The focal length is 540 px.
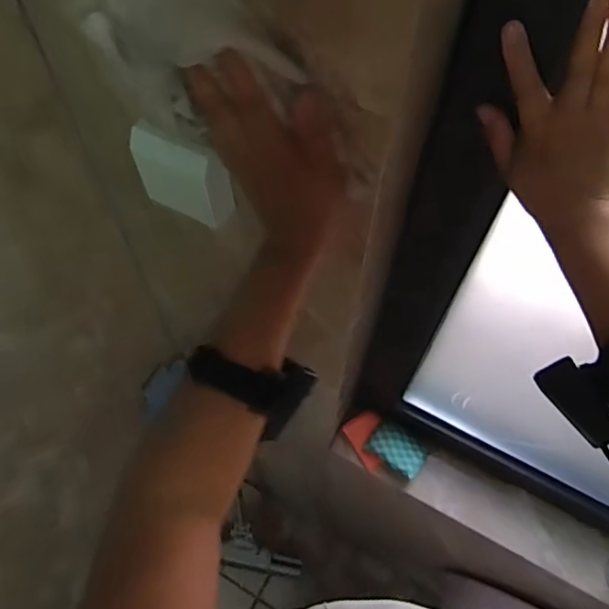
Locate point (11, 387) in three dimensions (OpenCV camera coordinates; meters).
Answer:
(-0.369, 0.105, 0.676)

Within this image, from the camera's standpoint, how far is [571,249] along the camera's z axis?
42.6 cm

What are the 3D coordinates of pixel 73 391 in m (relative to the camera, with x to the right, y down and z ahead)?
(-0.337, 0.127, 0.784)

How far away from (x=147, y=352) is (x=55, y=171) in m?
0.356

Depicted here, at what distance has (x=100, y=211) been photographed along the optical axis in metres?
0.682

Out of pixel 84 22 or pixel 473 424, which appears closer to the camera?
pixel 84 22

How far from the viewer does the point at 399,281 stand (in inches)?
31.56

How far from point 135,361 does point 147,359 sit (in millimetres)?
21

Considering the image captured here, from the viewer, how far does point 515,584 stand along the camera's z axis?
3.475ft

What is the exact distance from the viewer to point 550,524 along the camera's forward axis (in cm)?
97.5

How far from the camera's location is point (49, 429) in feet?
2.539

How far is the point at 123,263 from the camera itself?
752mm

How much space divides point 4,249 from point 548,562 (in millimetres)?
1006

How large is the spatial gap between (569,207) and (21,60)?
49.3 centimetres

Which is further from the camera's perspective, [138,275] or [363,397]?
[363,397]

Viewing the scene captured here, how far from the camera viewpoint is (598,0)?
34.5 centimetres

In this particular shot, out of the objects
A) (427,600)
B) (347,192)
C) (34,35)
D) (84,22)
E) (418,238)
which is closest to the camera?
(84,22)

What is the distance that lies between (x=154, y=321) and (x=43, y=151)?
1.111 ft

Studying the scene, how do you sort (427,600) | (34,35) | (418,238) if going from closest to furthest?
(34,35) < (418,238) < (427,600)

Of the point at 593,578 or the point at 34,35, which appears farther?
the point at 593,578

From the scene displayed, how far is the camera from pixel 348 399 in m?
1.041

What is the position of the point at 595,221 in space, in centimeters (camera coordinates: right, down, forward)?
(22.8, -6.5, 42.1)

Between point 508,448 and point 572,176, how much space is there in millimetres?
680
